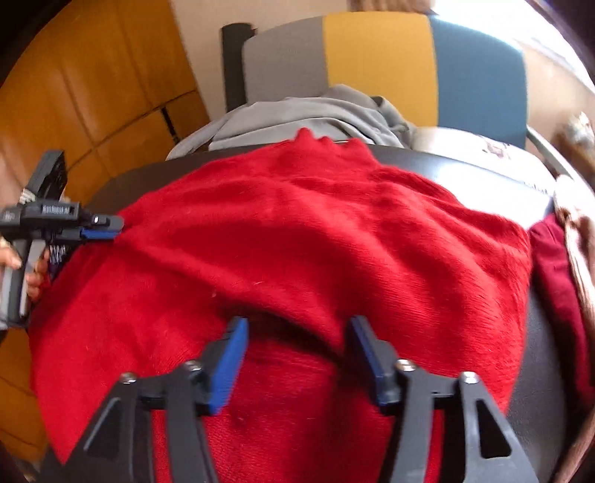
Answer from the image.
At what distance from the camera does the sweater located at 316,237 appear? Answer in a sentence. The estimated depth of the sweater located at 316,237 from the camera is 0.133 m.
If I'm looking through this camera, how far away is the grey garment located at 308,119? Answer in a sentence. The distance from the camera to the grey garment located at 308,119 is 0.538 m.
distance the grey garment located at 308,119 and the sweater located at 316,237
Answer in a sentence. Taking depth into account, the grey garment located at 308,119 and the sweater located at 316,237 are 0.547 m apart.
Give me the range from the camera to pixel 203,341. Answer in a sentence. Pixel 203,341 has a depth from the camera of 0.125 m.
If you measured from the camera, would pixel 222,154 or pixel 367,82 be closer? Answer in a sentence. Depth-wise, of pixel 222,154 and pixel 367,82, the nearer is pixel 222,154.
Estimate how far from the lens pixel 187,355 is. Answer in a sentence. Seen from the camera, pixel 187,355 lies at a depth of 0.118 m.
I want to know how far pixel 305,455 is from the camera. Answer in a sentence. In this image, the depth of pixel 305,455 is roughly 0.080 m.
